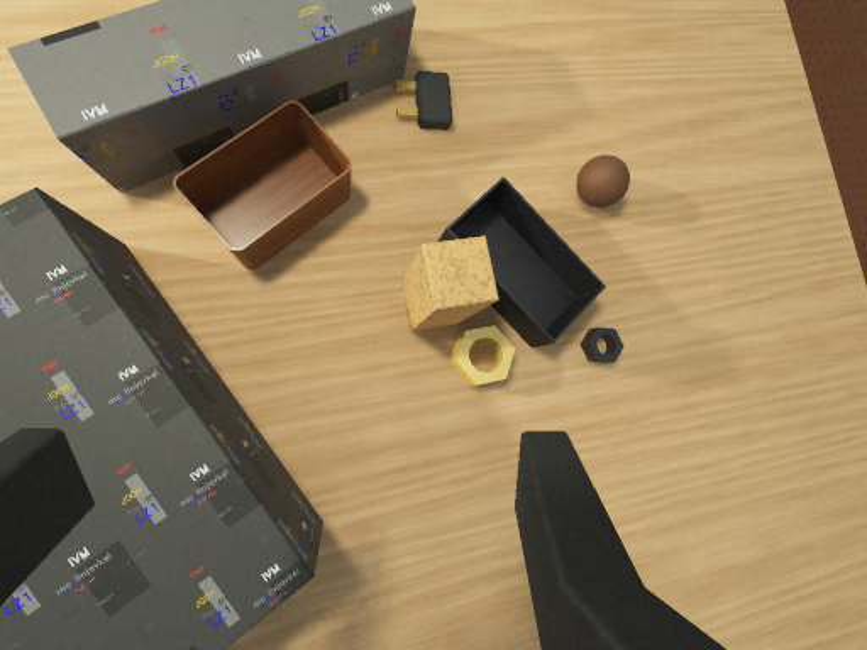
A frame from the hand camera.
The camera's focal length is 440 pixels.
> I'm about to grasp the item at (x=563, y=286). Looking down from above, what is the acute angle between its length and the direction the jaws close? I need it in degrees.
Approx. 45 deg
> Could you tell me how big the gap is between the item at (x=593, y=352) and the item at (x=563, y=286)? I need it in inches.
Approx. 1 inch
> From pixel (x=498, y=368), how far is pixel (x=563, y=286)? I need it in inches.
Approx. 4 inches
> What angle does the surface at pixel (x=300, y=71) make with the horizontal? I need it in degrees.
Approx. 90 deg
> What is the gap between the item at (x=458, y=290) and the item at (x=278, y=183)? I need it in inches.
Approx. 3 inches
